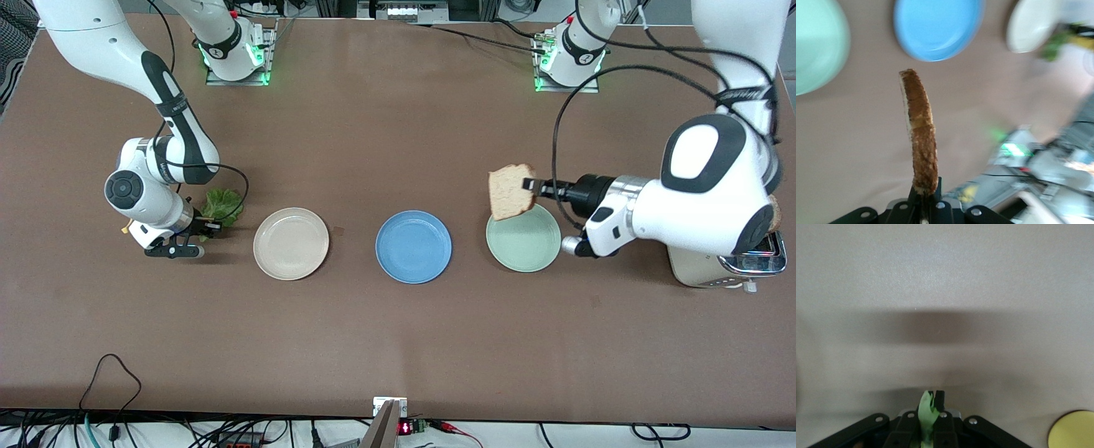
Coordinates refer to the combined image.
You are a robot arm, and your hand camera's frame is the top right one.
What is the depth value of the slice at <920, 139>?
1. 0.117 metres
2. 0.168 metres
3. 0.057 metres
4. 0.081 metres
1
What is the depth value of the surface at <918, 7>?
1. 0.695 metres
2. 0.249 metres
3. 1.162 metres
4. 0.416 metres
4
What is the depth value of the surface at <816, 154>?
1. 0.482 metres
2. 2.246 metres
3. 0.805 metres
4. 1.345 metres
1
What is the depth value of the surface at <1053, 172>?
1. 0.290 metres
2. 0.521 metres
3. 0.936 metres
3
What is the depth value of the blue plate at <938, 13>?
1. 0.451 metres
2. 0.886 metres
1
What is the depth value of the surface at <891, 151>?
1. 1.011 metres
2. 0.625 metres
2
